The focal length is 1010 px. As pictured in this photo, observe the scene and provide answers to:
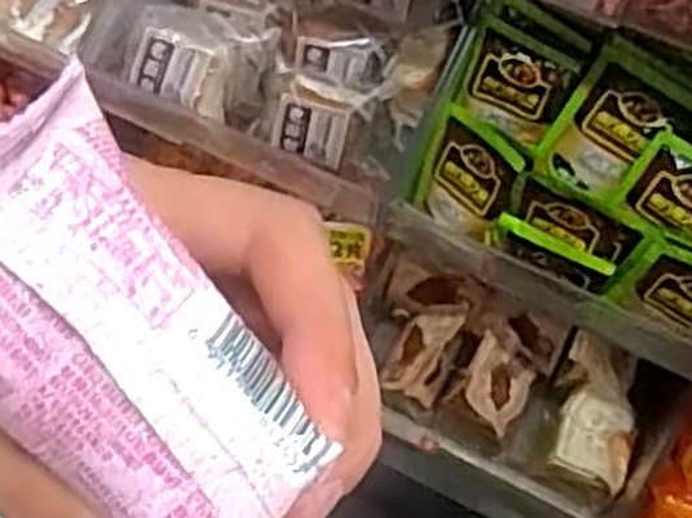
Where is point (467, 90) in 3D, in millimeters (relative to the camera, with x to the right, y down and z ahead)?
(101, -142, 864)

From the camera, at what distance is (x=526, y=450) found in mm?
1087

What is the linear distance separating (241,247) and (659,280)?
26.08 inches

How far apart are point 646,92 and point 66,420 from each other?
73.6cm

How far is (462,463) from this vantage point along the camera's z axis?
3.517ft

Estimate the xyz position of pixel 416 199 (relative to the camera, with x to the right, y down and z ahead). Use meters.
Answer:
(0.060, -0.052, 0.887)

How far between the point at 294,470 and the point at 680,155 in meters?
0.707

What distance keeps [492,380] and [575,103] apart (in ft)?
1.049

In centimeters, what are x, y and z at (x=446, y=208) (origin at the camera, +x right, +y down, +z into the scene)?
(8.4, -4.3, 87.5)

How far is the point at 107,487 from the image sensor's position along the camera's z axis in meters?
0.171

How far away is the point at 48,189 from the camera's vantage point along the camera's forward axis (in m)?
0.173

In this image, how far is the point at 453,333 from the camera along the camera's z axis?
101.4 centimetres

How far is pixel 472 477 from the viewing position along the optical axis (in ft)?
3.491

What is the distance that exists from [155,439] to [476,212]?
709 millimetres

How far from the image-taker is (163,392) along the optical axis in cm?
16.9

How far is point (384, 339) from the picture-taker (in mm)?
1118

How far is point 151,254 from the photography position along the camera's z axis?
177mm

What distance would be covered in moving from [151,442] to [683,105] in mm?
737
